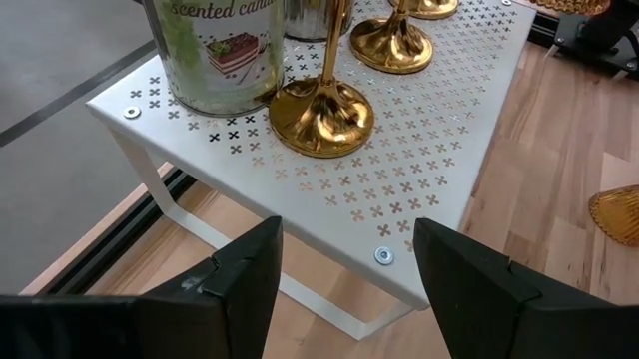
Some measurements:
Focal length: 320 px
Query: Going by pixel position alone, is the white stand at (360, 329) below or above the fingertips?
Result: The white stand at (360, 329) appears below the fingertips in the image.
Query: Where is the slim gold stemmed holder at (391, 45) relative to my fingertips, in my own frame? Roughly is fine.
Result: That's 42 millimetres right, 70 millimetres up and 166 millimetres forward.
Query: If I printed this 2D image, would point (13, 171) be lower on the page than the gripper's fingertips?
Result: No.
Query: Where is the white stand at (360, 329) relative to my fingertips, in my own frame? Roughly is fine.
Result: That's 24 millimetres right, 166 millimetres down and 129 millimetres forward.
